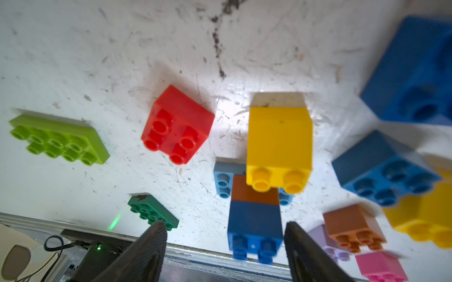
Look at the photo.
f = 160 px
<question>If a marble started at the blue brick at (382, 170) and rolled straight toward the right edge of the photo, would it cross the photo's centre line?</question>
<answer>no</answer>
<question>Facing the same way as the lens, would the blue brick at (382, 170) be off to your right or left?</question>
<answer>right</answer>
<question>Towing the blue brick at (382, 170) and the brown brick at (353, 228) away from the lens together, is the brown brick at (353, 228) the trailing one?</question>
<answer>no</answer>
<question>Shifting the gripper to the camera's right: is that moving closer to the brown brick at (353, 228)?</question>
<answer>yes</answer>
<question>If your eyes travel up the frame, which of the blue brick at (382, 170) or the brown brick at (353, 228) is the final one they meet?</question>
<answer>the blue brick</answer>
